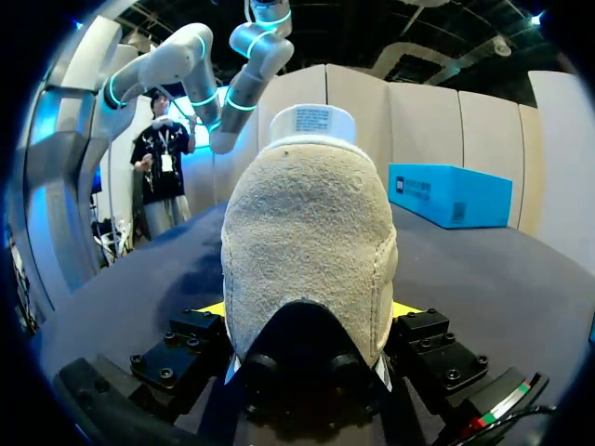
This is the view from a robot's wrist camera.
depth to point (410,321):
3 inches
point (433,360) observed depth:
2 inches
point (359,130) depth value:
62 inches
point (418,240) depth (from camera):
12 inches
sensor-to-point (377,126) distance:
64 inches
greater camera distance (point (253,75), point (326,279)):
point (253,75)
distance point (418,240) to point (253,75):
22 inches
